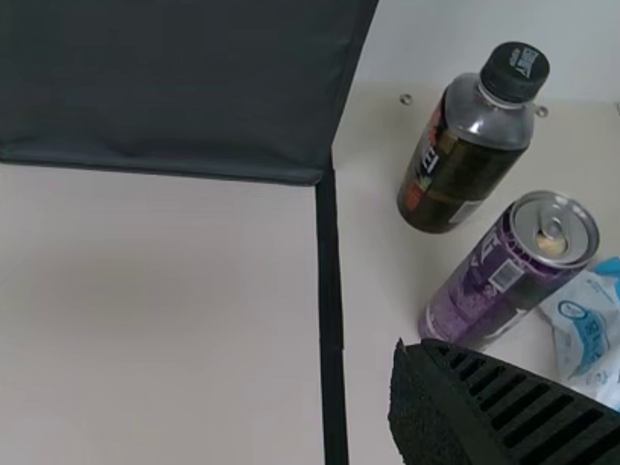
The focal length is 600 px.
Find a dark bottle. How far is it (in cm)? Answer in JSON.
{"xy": [470, 146], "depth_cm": 43.0}
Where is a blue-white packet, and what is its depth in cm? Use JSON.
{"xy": [617, 336], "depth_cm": 42.8}
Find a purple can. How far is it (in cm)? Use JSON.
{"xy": [511, 266], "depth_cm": 35.9}
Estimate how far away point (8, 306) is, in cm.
46.9
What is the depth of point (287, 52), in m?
0.42
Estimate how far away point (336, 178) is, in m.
0.55
